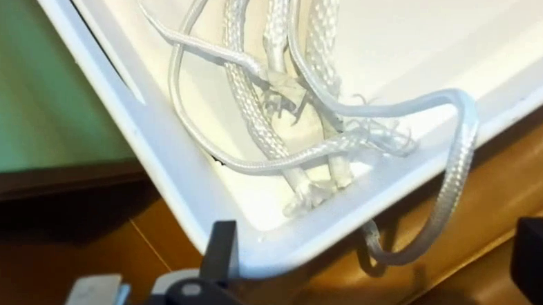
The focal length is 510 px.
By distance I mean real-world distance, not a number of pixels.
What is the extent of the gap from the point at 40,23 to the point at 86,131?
70 mm

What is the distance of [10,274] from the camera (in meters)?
0.205

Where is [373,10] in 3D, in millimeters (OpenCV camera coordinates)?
(70, -97, 352)

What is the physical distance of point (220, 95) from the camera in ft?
1.124

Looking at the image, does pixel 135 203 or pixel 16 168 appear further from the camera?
pixel 135 203

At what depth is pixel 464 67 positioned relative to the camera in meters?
0.342

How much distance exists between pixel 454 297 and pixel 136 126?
24.4cm

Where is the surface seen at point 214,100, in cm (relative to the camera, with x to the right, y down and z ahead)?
(-3.8, -3.5, 34.3)

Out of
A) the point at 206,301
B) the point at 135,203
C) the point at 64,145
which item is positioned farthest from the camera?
the point at 135,203

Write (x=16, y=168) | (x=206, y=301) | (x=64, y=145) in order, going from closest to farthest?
1. (x=206, y=301)
2. (x=16, y=168)
3. (x=64, y=145)

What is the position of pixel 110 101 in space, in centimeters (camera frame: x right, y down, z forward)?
(-5.7, -1.8, 18.3)

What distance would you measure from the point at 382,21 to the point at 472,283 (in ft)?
0.611

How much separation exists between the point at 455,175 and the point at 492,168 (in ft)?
0.604

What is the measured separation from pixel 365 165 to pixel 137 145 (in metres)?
0.178

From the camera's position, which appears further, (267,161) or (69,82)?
(267,161)

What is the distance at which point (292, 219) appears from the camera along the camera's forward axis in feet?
1.057

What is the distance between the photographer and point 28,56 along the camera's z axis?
23.8 cm

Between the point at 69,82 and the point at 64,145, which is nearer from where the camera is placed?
the point at 64,145

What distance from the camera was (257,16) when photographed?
350 millimetres

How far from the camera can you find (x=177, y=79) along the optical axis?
13.61 inches

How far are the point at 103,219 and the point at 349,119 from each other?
6.39 inches

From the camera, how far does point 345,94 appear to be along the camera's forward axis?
1.119 ft

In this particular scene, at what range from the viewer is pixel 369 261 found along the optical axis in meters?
0.326
